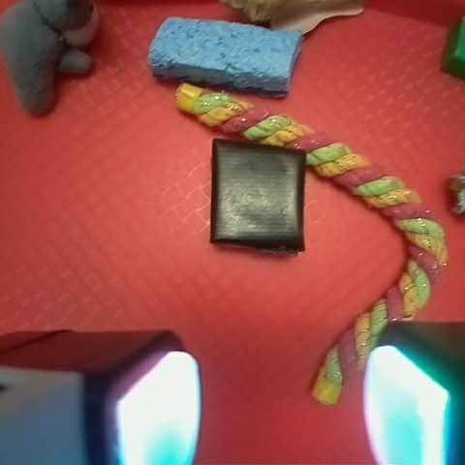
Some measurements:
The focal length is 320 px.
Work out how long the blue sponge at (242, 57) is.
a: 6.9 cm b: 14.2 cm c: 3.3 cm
a
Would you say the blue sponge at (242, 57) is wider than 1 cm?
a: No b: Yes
b
